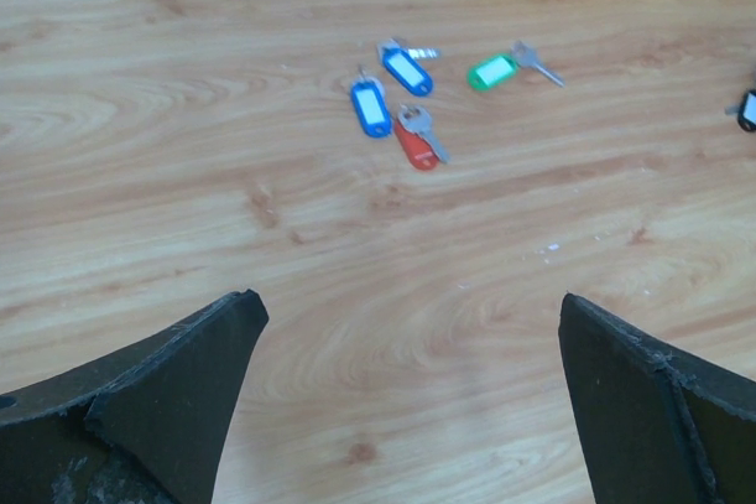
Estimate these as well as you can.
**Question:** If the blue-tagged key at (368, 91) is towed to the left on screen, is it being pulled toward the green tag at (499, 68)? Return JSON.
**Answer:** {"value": "no"}

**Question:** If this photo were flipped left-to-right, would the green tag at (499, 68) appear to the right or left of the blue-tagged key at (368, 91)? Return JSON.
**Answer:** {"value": "left"}

